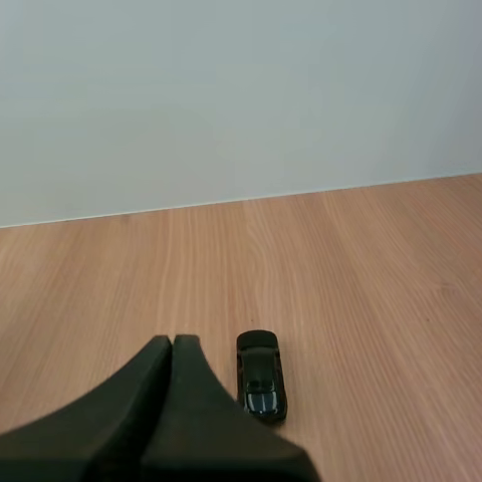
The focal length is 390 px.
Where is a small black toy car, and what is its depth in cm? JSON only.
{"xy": [261, 377], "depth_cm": 22.9}
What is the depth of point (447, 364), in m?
0.241
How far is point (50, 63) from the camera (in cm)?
34.8
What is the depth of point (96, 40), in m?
0.337
